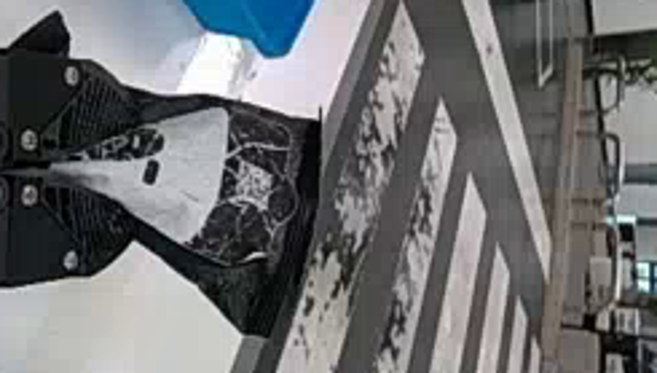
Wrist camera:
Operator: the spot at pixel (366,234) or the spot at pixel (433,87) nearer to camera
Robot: The spot at pixel (366,234)
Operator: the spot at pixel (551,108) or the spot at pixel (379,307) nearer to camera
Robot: The spot at pixel (379,307)
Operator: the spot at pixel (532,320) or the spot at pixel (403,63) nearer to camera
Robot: The spot at pixel (403,63)
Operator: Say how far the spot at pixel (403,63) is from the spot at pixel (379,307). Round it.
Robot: 1.2 m
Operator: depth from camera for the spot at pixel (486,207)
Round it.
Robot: 4.3 m
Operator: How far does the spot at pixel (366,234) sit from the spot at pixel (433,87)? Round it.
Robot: 1.2 m
